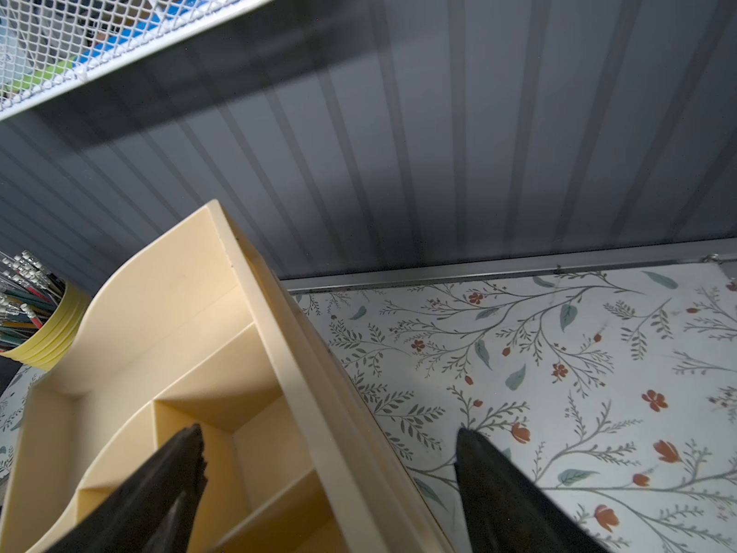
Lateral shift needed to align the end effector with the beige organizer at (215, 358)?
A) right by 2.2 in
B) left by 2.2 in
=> B
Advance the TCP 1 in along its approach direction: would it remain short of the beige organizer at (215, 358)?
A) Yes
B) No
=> A
